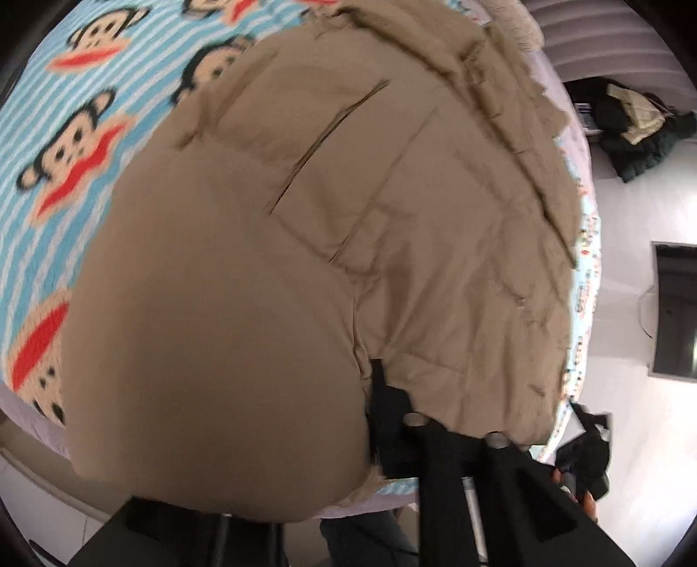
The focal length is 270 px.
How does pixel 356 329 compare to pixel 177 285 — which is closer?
pixel 177 285

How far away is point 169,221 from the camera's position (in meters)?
0.077

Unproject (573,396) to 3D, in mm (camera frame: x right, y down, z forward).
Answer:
(573, 253, 483)

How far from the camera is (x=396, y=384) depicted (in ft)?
0.391

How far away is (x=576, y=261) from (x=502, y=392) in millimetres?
390

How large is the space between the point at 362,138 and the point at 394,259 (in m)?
0.063

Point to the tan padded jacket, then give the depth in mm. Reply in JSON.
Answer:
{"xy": [349, 218], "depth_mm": 115}

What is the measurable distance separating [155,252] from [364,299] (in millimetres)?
86

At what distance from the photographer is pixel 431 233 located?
0.137 metres

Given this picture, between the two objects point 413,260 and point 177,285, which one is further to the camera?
point 413,260

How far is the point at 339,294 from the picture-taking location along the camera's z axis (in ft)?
0.364

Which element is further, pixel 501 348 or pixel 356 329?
pixel 501 348

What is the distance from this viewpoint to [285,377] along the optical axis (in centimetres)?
9.5

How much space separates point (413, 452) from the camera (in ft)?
0.229

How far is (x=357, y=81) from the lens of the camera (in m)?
0.116

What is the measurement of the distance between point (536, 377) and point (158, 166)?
348mm

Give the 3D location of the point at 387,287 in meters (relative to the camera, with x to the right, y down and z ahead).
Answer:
(0.016, -0.005, 0.123)

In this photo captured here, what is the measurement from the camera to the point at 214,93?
0.274ft
